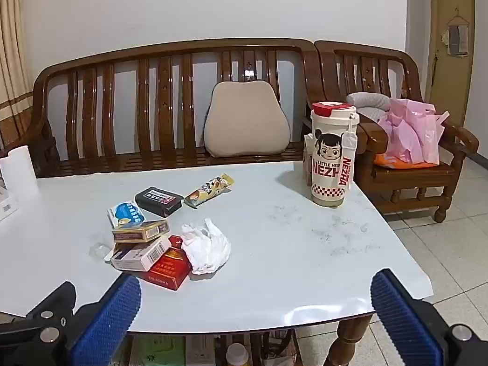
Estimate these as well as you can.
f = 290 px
If the paper roll @ x=18, y=171 were pushed directly toward the centre of the photo, which way would it move in the image, right or left? -> Right.
Suppose the lens faces north horizontally: is the paper roll @ x=18, y=171 more to the east or west of the image centre? -> West.
